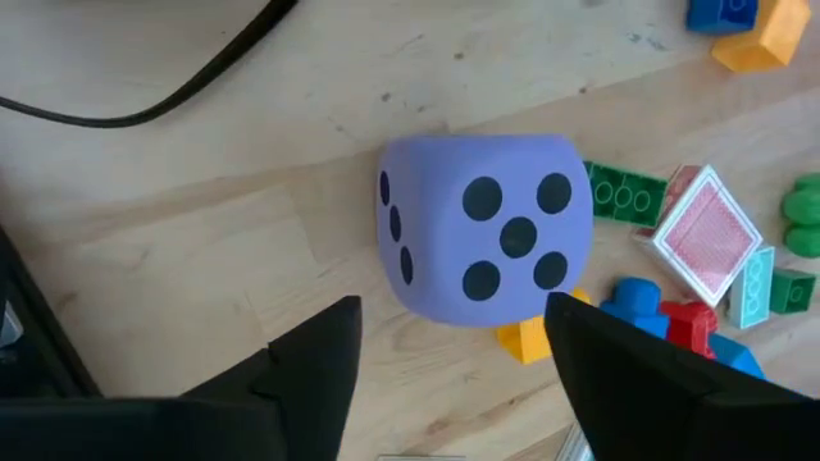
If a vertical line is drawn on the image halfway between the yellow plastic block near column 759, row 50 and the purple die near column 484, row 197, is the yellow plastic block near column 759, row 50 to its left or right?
right
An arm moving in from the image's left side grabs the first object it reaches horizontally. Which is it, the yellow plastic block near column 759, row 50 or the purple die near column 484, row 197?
the purple die
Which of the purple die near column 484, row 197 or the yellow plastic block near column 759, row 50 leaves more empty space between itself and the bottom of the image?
the yellow plastic block
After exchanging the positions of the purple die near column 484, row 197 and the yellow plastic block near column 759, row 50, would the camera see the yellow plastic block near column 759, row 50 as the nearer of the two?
yes
